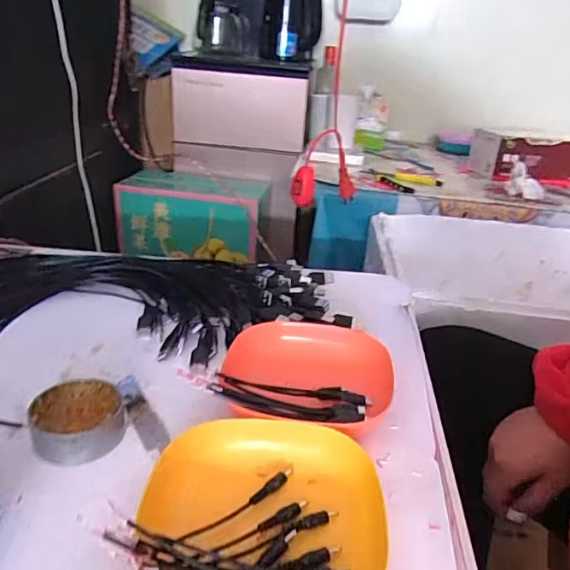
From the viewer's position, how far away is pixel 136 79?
44.88 inches

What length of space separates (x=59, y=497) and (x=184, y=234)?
853 mm

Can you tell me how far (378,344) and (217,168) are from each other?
2.769 feet

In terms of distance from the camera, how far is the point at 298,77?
114.5 cm

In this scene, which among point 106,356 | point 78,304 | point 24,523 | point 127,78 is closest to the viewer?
point 24,523

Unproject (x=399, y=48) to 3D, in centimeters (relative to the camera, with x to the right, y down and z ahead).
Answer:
(30.8, -63.5, 138.6)

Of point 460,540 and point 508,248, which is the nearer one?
point 460,540

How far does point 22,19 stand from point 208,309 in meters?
0.559

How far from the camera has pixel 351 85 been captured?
146.3 cm

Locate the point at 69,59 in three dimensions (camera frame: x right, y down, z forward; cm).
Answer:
(-36.3, -38.1, 87.9)

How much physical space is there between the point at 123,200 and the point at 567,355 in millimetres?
925

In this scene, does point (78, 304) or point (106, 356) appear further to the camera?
point (78, 304)

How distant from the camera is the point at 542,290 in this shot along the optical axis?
97.0 cm

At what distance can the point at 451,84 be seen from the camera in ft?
4.940

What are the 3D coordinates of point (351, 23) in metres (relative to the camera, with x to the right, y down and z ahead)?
(0.167, -0.651, 1.288)

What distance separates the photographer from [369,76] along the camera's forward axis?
4.713ft

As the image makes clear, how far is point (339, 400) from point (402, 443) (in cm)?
6.0

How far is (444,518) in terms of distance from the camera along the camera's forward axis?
0.334 metres

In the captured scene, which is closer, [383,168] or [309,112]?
[383,168]

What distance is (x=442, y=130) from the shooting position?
58.39 inches

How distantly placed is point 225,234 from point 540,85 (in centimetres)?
105.2

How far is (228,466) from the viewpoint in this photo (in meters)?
0.358

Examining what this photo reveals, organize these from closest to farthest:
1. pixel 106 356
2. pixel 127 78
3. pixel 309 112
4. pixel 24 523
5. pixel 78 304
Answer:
pixel 24 523
pixel 106 356
pixel 78 304
pixel 127 78
pixel 309 112
